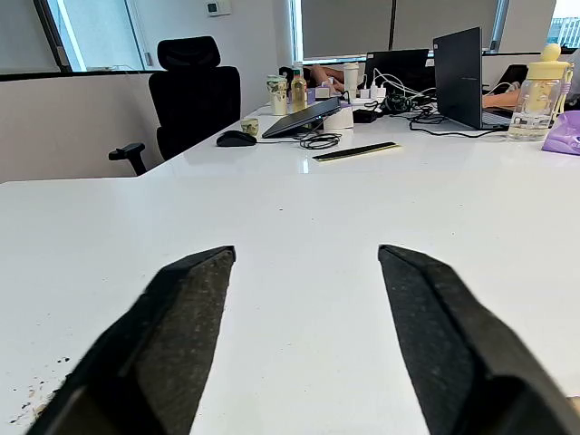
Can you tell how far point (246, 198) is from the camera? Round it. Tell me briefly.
Approximately 0.44 m.
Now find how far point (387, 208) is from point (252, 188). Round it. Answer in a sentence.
The distance is about 0.23 m.
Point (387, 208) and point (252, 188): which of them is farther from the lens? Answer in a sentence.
Point (252, 188) is farther.
